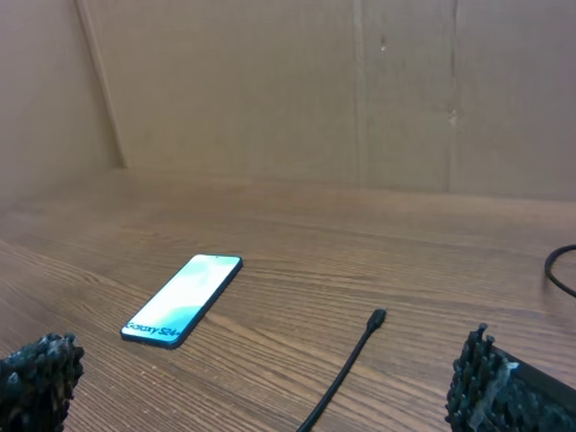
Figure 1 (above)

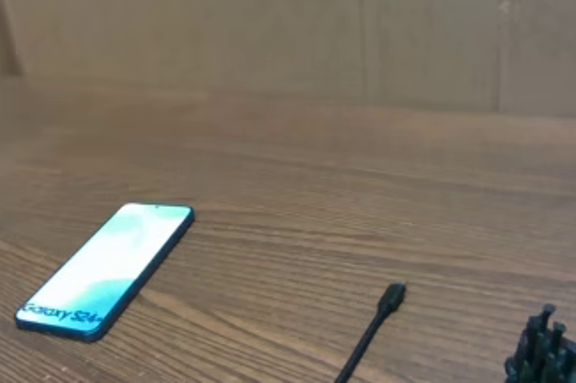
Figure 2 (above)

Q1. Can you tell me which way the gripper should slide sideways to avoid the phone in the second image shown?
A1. right

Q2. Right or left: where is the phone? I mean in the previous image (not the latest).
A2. left

